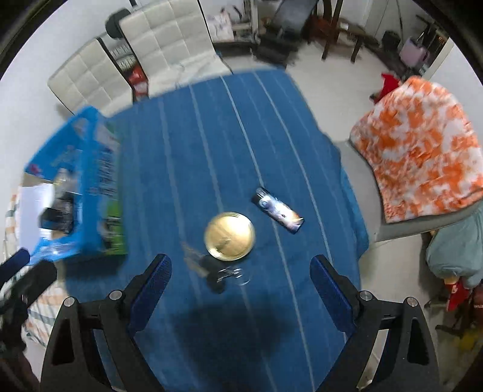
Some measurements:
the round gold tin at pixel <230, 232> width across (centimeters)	6.6
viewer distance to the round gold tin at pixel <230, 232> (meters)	0.239
